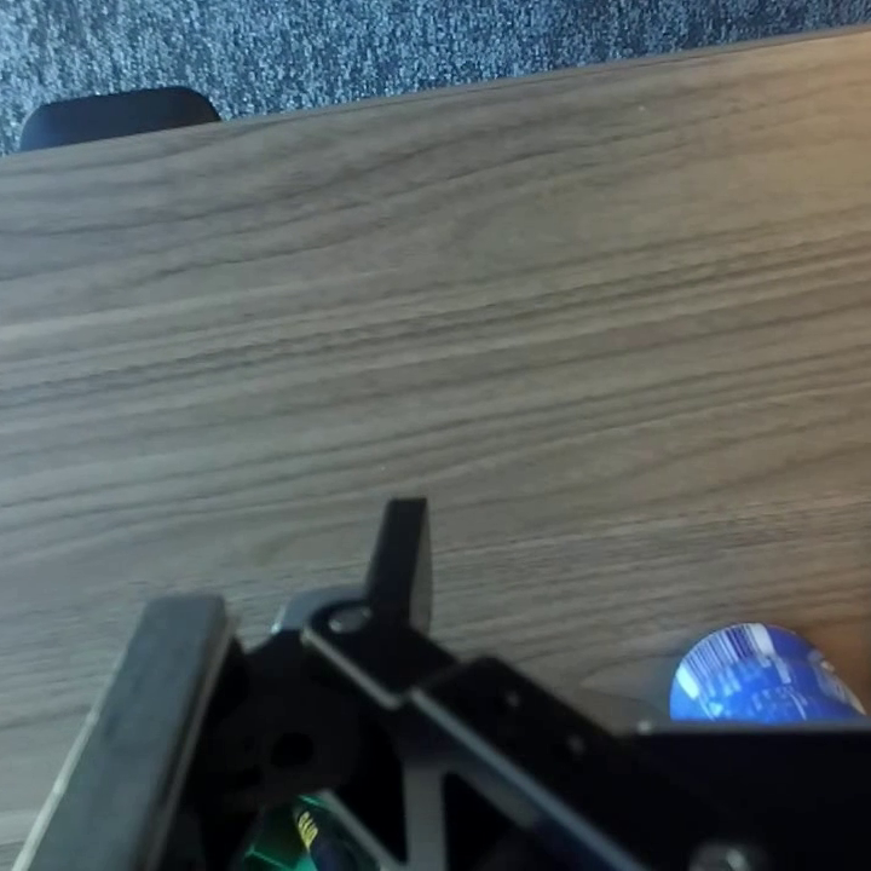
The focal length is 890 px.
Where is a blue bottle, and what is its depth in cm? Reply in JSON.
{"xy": [760, 681], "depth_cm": 26.0}
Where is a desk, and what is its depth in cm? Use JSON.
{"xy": [419, 362], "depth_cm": 28.3}
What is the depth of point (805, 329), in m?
0.279
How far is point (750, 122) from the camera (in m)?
0.265
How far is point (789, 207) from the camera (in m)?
0.271
